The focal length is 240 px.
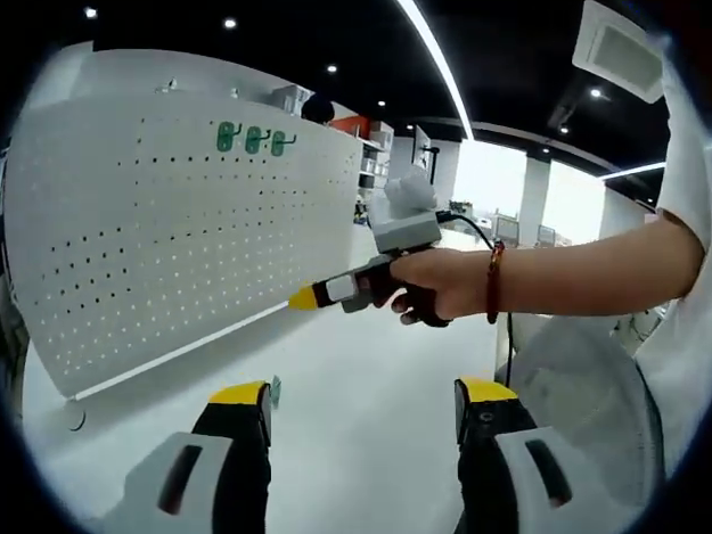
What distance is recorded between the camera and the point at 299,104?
2.45 metres

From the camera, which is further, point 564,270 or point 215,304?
point 215,304

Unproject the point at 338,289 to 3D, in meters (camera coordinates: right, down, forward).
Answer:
(-0.017, 0.022, 0.237)

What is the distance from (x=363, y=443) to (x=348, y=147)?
0.56 meters

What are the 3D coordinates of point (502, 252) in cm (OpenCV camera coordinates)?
(12.6, -1.3, 17.9)

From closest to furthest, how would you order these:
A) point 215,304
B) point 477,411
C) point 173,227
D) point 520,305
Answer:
1. point 477,411
2. point 520,305
3. point 173,227
4. point 215,304

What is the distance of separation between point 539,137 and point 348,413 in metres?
5.70

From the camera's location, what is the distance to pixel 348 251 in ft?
2.11

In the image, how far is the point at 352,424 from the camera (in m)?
0.24

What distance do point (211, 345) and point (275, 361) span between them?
0.379 ft

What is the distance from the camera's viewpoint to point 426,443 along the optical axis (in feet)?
0.71

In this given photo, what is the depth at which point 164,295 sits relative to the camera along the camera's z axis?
0.833 feet

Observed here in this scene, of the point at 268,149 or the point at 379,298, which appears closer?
the point at 379,298

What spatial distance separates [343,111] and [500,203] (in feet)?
13.29

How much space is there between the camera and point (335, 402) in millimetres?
270

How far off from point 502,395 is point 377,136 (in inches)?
208.86

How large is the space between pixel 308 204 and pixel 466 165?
18.726 ft

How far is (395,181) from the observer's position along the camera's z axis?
8.75 inches

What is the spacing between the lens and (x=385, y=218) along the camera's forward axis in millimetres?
228

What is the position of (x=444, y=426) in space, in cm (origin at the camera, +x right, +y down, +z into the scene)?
(11.1, 19.9, 23.9)

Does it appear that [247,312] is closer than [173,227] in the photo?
No

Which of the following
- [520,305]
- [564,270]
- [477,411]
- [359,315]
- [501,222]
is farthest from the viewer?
[501,222]

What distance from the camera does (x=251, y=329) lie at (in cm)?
38.8
